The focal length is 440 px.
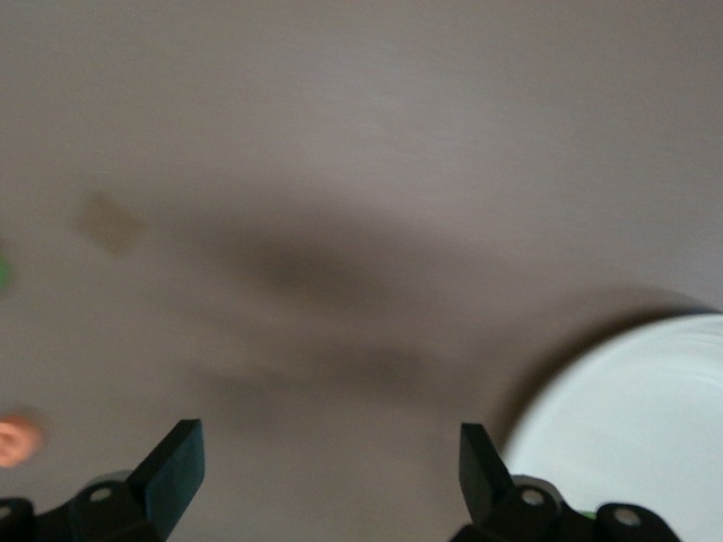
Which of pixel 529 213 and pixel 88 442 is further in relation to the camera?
pixel 88 442

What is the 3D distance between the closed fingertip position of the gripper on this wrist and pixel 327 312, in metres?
0.075

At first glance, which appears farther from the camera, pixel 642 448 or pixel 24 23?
pixel 642 448

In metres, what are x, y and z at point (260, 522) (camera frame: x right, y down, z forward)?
(-0.060, 0.145, 0.251)

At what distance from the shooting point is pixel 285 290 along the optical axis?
22.5 cm

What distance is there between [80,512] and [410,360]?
161 millimetres

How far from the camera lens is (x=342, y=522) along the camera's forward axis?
0.251 metres

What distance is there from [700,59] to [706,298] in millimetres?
117

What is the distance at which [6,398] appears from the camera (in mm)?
237

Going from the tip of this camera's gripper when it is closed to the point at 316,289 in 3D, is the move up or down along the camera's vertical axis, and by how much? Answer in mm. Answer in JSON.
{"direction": "up", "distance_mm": 51}

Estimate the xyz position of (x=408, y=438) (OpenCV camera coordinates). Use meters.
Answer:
(0.024, 0.092, 0.241)

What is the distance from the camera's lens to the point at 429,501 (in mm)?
248

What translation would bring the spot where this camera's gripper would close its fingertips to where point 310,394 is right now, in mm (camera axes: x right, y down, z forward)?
(-19, 6, 72)

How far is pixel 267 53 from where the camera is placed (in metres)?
0.203

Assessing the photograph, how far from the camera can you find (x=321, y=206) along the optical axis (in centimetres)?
21.7

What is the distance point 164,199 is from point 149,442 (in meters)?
0.135

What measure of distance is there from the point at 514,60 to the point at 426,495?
0.766 ft

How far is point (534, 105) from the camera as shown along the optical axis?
20.8cm

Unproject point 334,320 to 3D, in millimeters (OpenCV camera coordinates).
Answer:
(-15, 25, 228)

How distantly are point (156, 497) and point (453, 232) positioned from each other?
6.50 inches

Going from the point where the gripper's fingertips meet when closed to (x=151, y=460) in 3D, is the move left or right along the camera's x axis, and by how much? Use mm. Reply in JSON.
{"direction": "left", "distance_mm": 49}

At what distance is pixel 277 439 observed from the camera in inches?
9.50

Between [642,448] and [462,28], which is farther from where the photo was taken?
[642,448]

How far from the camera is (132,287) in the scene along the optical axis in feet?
0.738

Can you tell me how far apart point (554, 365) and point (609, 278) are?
0.053m
